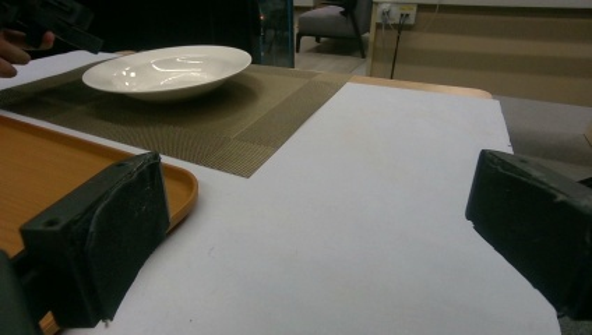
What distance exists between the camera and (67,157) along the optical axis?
0.892 feet

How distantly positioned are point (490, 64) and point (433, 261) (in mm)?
1421

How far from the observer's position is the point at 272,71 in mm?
490

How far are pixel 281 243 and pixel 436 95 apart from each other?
0.309 meters

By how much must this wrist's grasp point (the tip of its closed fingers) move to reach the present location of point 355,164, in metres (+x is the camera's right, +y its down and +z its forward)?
(0.042, -0.009, 0.146)

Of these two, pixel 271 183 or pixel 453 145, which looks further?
pixel 453 145

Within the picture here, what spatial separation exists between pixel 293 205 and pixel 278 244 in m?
0.037

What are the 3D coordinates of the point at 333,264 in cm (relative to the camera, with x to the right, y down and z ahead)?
(2.1, 5.5, 17.0)

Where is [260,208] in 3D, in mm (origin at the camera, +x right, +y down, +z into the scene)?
(-25, 29, 213)

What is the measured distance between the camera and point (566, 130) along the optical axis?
1.731 meters

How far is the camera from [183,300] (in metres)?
0.154

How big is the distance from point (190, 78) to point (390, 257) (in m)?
0.391

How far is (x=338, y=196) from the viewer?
0.726 feet

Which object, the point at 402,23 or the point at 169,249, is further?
the point at 402,23

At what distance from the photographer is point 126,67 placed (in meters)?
0.433

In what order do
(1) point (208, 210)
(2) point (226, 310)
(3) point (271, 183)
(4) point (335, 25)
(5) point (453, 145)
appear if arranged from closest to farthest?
(2) point (226, 310), (1) point (208, 210), (3) point (271, 183), (5) point (453, 145), (4) point (335, 25)

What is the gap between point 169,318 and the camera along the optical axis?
14.6 cm

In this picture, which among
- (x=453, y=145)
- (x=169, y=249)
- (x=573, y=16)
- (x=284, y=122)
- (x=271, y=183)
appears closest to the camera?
(x=169, y=249)

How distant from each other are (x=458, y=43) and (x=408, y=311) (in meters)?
1.436

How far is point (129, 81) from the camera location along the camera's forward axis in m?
0.420

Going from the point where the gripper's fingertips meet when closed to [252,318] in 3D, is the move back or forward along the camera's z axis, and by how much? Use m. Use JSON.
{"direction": "forward", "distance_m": 0.032}

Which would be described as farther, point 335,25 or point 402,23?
point 335,25

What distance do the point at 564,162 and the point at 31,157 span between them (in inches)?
76.59

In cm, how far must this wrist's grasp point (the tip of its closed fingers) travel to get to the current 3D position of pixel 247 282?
8.2

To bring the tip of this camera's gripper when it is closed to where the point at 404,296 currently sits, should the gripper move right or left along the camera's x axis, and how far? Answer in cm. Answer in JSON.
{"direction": "right", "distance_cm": 4.6}

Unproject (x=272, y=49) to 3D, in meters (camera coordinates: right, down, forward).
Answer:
(-0.135, -0.708, 1.822)

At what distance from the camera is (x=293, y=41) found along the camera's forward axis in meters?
2.145
